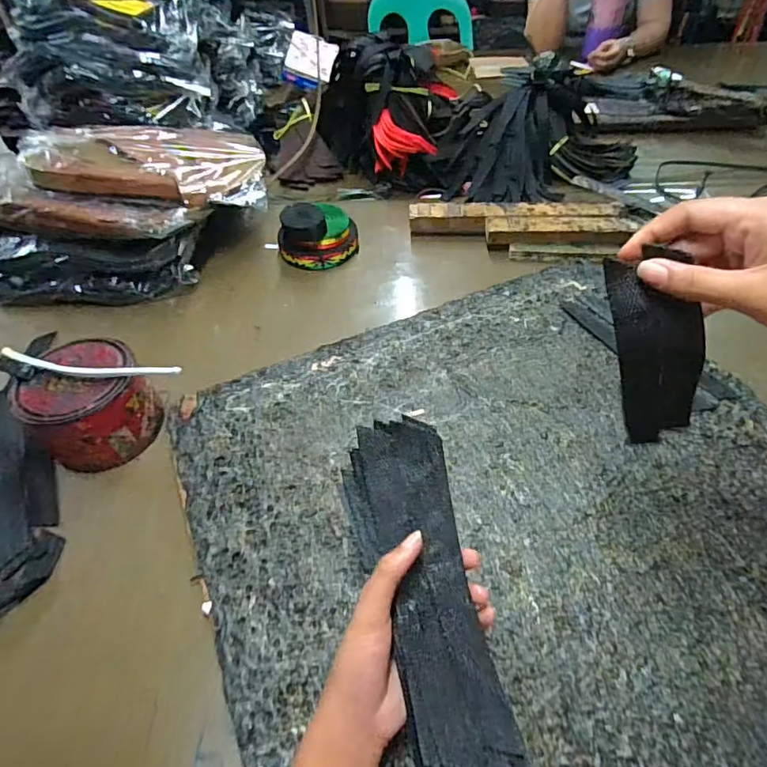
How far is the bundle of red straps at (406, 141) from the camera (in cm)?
86.2
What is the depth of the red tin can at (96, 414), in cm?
51.1
